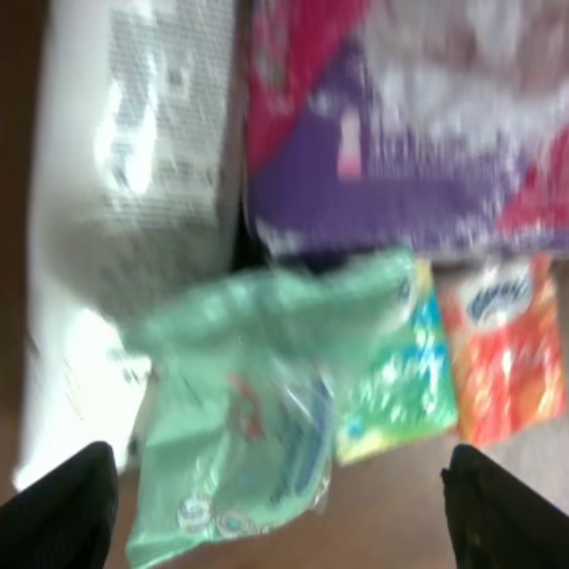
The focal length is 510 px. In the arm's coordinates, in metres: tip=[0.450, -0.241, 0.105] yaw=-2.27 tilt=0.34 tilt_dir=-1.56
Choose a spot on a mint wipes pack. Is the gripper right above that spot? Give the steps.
Mint wipes pack: pixel (263, 345)
Going straight down, the gripper lands at: (231, 368)
Error right in the image: about 0.010 m
Error up in the image: about 0.006 m
Image right, in the arm's axes = (cos(yaw), sin(yaw)) = (cos(-2.27), sin(-2.27)) = (-0.644, -0.765)
Image up, in the arm's axes = (-sin(yaw), cos(yaw)) = (0.765, -0.644)
Move = error right * image right + error up * image up = 0.010 * (-0.644, -0.765) + 0.006 * (0.765, -0.644) = (-0.002, -0.012) m
Goal = tip + move = (0.450, -0.241) + (-0.002, -0.012) = (0.448, -0.253) m
Distance to move = sqrt((-0.002)^2 + (-0.012)^2) = 0.012 m
Lined up (within 0.02 m)? 0.012 < 0.02, so yes
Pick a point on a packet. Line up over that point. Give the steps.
Packet: pixel (498, 299)
Going straight down, the gripper lands at: (231, 368)
Error right in the image: about 0.113 m
Error up in the image: about 0.006 m
Image right, in the arm's axes = (cos(yaw), sin(yaw)) = (cos(-2.27), sin(-2.27)) = (-0.644, -0.765)
Image up, in the arm's axes = (-sin(yaw), cos(yaw)) = (0.765, -0.644)
Move = error right * image right + error up * image up = 0.113 * (-0.644, -0.765) + 0.006 * (0.765, -0.644) = (-0.068, -0.090) m
Goal = tip + move = (0.450, -0.241) + (-0.068, -0.090) = (0.382, -0.331) m
Distance to move = sqrt((-0.068)^2 + (-0.090)^2) = 0.113 m
Lined up to begin with (within 0.02 m)? 0.113 >= 0.02, so no
